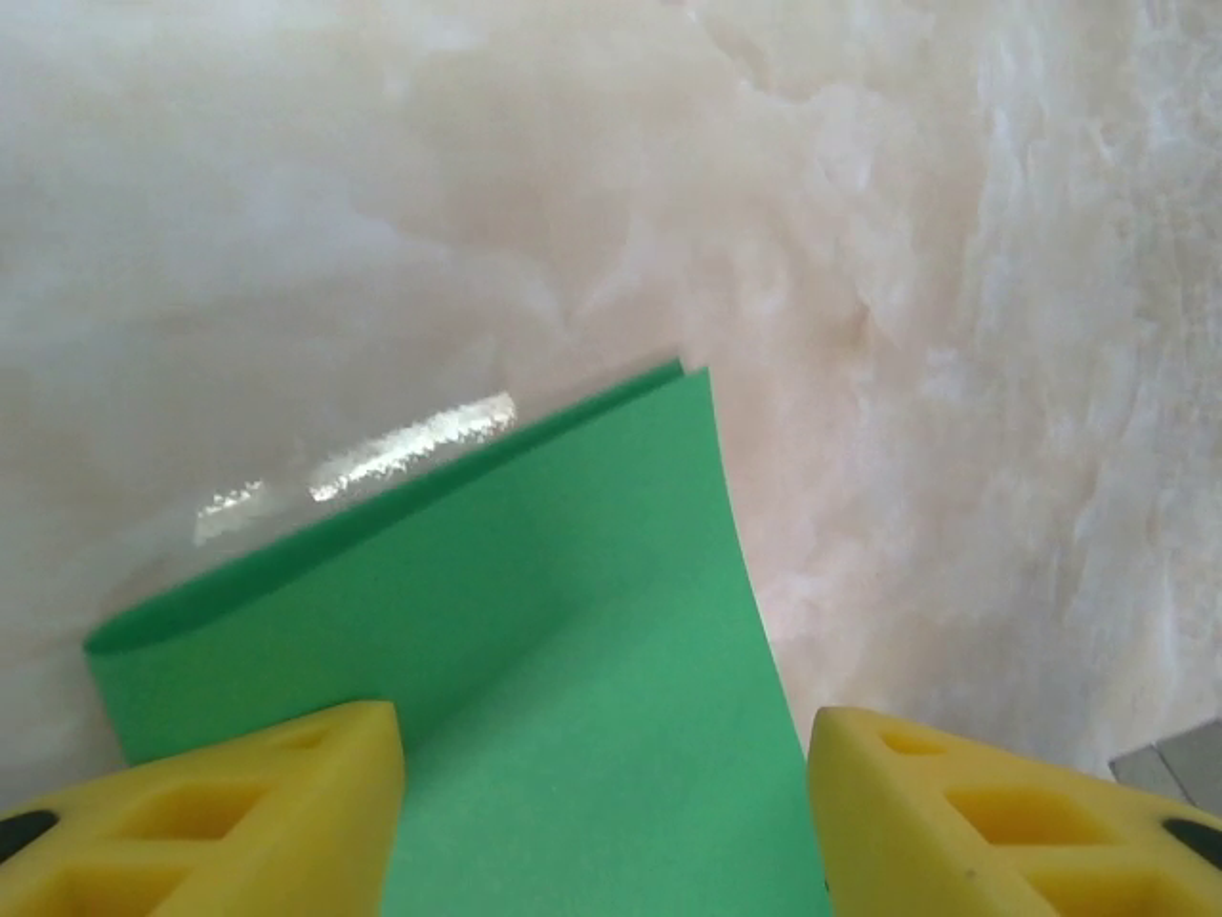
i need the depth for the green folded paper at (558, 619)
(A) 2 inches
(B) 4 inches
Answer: (B)
